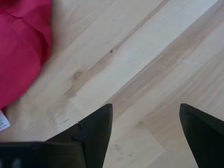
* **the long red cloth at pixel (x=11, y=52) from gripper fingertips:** 22 cm.
